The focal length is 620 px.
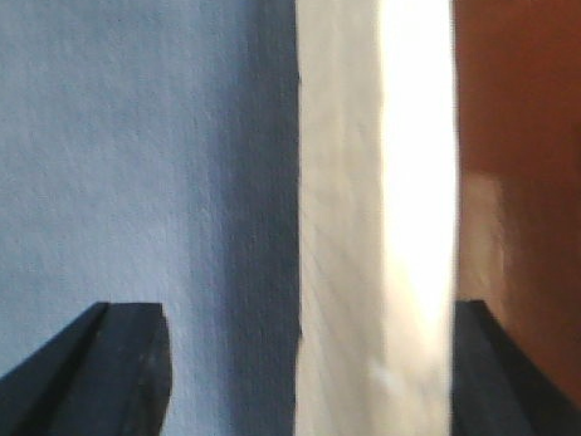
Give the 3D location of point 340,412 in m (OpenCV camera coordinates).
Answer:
(0.009, 0.034, 0.113)

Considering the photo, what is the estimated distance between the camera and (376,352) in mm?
94

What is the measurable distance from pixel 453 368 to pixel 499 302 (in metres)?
0.116

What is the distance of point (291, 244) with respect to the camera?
0.248 m

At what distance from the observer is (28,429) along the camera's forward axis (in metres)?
0.078

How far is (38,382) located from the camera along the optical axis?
8.8 centimetres

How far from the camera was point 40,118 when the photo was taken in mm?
255

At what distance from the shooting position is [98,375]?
0.094 meters

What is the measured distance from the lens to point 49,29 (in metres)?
0.252

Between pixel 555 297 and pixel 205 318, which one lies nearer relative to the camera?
pixel 555 297

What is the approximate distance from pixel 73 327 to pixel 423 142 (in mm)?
63

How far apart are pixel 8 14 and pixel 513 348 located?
23.8 cm

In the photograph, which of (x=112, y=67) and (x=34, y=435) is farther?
(x=112, y=67)

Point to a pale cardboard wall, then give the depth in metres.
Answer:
[369, 204], 0.096 metres

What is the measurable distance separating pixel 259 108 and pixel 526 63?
0.101 m

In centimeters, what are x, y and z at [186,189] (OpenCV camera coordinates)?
(-4.3, -1.2, 25.7)

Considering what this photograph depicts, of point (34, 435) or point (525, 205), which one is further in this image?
point (525, 205)

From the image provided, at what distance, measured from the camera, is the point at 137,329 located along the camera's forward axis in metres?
0.105
